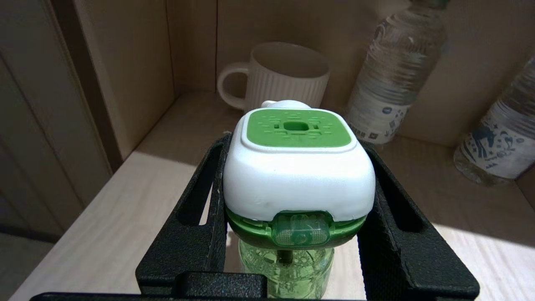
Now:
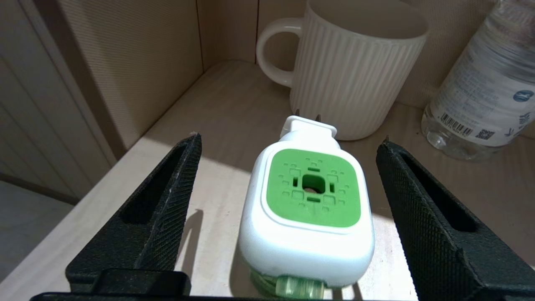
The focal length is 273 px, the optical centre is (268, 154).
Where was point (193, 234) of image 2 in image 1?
hidden
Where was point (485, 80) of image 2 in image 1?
[366, 101]
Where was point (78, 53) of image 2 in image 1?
[99, 92]
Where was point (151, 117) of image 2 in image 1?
[139, 135]
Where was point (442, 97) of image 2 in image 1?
[346, 113]
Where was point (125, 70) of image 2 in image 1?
[125, 102]
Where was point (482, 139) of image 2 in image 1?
[372, 139]
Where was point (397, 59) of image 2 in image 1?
[311, 90]
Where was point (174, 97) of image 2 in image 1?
[154, 120]
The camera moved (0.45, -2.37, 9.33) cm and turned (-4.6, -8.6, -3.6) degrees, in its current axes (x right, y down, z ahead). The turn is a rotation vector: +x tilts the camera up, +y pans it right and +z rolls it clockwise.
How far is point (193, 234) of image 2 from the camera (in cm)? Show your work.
Same point in image 1: hidden, so can't triangulate
Depth ≈ 17.9 cm
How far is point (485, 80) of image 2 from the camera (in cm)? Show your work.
Same point in image 1: (366, 101)
Lens distortion: small
Corrected for the turn = (366, 101) rotated by (4.6, 8.6, 3.6) degrees = (422, 81)
Disparity in x = 422 − 485 = -63 px
Pixels from centre = 422 − 268 = 154 px
Depth = (focal length × move right − pixels from centre × move ahead) / disparity = (273 × 0.45 − 154 × 9.33) / (-63) = (122.85 − 1436.82) / (-63) = -1313.97 / (-63) = 20.9 cm
